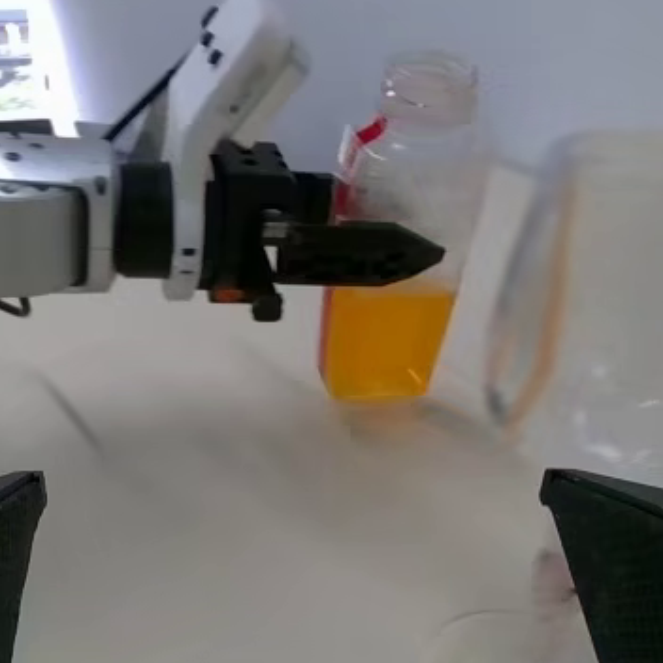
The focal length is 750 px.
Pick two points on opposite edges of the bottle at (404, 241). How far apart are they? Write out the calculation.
Physical size: about 16.4 cm
Opposite edges: (387, 399), (426, 53)
Size in the image = sqrt((426 - 387)^2 + (399 - 53)^2) = 348 px
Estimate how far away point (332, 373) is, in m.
0.387
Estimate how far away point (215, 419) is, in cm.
38.1
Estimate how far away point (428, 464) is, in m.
0.344
